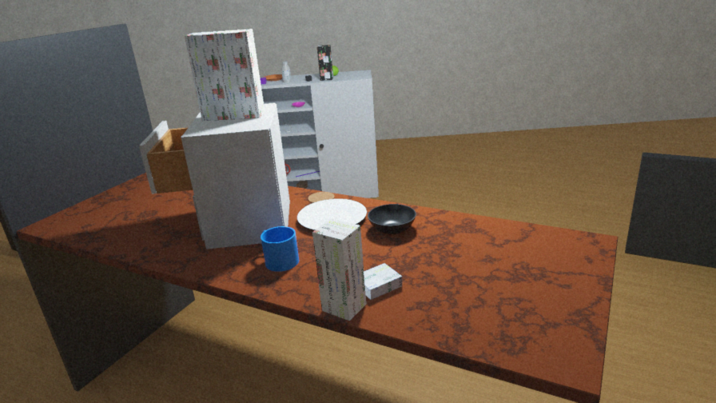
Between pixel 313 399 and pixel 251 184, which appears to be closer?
pixel 251 184

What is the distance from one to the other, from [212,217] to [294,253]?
260 mm

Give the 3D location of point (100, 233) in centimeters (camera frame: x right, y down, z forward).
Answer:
(-77.5, 9.5, 151.5)

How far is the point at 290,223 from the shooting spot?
1.486 meters

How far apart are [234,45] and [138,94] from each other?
2.605ft

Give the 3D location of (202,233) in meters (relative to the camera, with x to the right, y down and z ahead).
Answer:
(-0.427, 0.087, 1.384)

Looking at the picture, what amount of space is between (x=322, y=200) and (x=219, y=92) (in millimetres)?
470

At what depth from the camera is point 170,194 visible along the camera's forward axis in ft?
5.738

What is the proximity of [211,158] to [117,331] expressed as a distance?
107.3 centimetres

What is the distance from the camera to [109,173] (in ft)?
6.004

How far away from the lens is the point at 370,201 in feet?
5.195

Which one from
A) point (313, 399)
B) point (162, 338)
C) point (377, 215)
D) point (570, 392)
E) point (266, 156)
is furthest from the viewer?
point (162, 338)

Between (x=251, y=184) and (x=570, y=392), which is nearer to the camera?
(x=570, y=392)

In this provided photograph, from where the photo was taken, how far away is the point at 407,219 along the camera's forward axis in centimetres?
142.2

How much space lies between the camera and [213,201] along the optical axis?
52.13 inches

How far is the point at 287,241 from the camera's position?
4.024 feet

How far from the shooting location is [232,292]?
118.6 cm

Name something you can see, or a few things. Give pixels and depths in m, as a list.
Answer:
- box (340,268): 1.010 m
- coaster (320,197): 1.633 m
- bowl (391,218): 1.445 m
